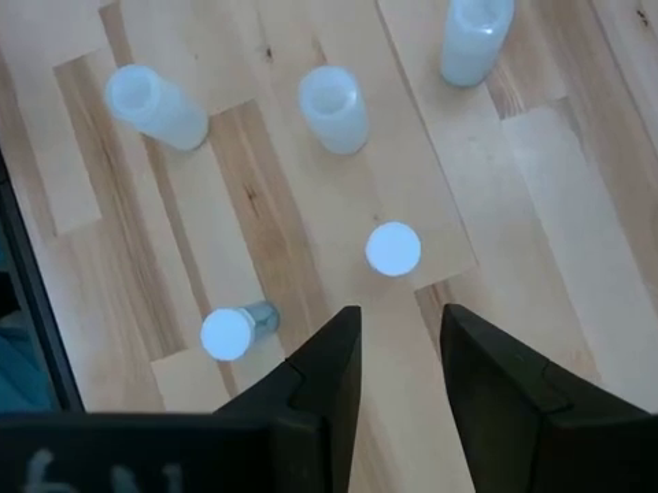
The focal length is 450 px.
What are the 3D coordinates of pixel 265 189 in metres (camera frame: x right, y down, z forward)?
(-0.041, -0.037, 0.293)

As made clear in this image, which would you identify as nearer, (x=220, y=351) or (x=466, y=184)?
(x=220, y=351)

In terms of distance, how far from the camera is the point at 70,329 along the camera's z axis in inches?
12.19

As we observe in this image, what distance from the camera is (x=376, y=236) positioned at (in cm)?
21.8

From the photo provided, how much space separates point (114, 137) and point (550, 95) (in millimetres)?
286

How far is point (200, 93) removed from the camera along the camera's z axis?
303 mm

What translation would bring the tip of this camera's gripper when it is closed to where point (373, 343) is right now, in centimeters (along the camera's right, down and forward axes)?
(1.0, 4.0, 16.9)

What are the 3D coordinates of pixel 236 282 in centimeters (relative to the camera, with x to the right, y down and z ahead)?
(-5.9, 2.4, 29.3)

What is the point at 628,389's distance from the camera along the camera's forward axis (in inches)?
9.92

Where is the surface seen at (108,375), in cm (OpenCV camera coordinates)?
(-14.6, 8.7, 30.4)

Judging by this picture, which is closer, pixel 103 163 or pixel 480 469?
pixel 480 469

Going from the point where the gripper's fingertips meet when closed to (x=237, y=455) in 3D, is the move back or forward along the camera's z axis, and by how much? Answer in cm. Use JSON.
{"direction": "back", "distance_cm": 7.3}

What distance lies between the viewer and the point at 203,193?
0.299m

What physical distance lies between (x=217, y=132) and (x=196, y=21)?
7.8 centimetres

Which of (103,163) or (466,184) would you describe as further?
(103,163)

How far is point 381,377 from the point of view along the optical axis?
27.6 centimetres

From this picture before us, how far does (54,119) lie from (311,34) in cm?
18.7

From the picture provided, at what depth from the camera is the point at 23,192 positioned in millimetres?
319

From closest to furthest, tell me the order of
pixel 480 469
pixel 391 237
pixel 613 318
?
pixel 480 469 < pixel 391 237 < pixel 613 318

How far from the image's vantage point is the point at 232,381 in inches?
11.44

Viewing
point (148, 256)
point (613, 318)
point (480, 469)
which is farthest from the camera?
point (148, 256)

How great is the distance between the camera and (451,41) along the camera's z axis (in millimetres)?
233

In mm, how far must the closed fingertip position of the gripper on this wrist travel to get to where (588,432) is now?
62

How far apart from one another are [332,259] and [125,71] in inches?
6.11

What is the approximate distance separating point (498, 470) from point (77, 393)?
31.4 cm

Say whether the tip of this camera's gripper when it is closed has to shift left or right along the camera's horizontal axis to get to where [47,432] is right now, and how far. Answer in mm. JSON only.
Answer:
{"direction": "left", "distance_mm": 40}

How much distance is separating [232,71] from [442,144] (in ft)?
0.479
